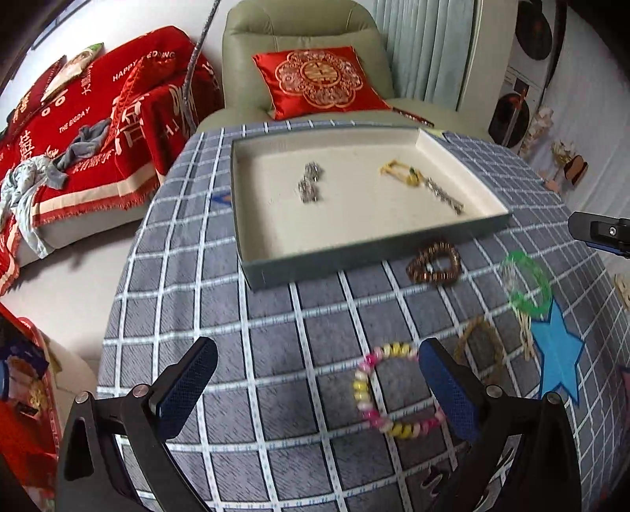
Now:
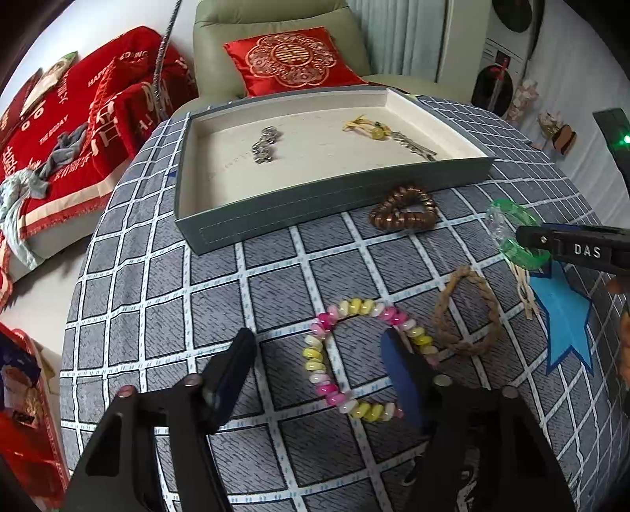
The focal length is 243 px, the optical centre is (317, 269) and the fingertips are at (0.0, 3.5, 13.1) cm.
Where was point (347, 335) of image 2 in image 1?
[386, 371]
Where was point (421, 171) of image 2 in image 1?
[452, 229]
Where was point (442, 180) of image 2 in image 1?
[467, 234]
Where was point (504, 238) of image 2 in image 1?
[514, 289]
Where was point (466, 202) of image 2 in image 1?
[485, 254]
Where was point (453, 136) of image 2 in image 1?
[478, 186]
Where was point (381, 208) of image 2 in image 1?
[417, 262]
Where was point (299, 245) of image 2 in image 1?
[347, 291]
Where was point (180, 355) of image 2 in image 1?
[241, 383]
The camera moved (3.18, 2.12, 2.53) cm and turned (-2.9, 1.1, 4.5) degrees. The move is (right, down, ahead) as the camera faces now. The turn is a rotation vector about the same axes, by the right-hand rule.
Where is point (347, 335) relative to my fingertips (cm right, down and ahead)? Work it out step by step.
In image 1: (386, 371)
Lens distortion: too large to triangulate
Depth by eye ~ 12.5 cm
Right of the camera = (x - centre x) * depth / focal length = (347 - 317) * 12.5 / 243 = 1.5 cm
Down from the camera = (y - centre y) * depth / focal length = (335 - 269) * 12.5 / 243 = 3.4 cm
Offset = (right, down, depth) - fingertips = (1.5, 3.4, 12.5) - (0.0, 3.5, 13.1) = (1.5, -0.1, -0.6) cm
Between the fingers? yes
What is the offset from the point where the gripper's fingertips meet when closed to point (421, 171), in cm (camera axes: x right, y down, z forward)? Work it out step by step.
In image 1: (452, 229)
Lens distortion: too large to triangulate
Depth by eye ~ 16.4 cm
Right of the camera ~ 8.0 cm
Down from the camera ~ -7.5 cm
Offset = (right, down, depth) - fingertips = (8.0, -7.5, 16.4) - (0.0, 3.5, 13.1) = (8.0, -11.0, 3.3) cm
Between the fingers? no
